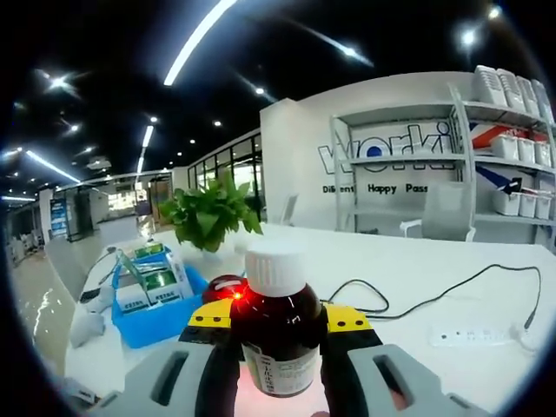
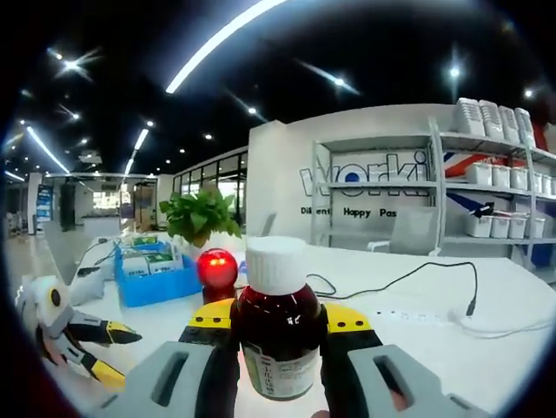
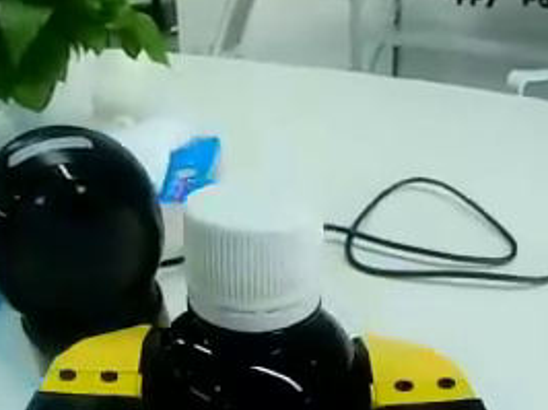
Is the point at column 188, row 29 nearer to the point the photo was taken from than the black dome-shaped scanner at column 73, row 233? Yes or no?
No.
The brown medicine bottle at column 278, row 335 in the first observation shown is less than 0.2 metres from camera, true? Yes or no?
Yes.
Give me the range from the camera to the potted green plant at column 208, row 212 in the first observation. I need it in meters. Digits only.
0.55
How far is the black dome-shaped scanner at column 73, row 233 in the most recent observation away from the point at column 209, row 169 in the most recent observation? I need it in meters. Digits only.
0.20
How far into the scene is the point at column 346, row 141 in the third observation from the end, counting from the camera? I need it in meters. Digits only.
2.33
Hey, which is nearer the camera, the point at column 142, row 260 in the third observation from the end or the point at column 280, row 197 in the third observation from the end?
point at column 142, row 260 in the third observation from the end
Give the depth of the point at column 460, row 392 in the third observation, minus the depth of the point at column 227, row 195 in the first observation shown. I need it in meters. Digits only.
-0.53
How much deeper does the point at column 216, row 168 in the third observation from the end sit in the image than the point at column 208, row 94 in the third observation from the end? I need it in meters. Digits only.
3.07
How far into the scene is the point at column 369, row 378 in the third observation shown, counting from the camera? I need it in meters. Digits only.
0.09
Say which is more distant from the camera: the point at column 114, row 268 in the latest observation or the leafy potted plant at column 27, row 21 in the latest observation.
leafy potted plant at column 27, row 21 in the latest observation
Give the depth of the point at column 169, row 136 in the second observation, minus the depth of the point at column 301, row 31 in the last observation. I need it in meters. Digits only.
1.01
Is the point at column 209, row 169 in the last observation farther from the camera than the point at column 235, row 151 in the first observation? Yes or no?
No.
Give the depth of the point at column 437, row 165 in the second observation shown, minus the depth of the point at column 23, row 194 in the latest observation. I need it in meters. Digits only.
1.15
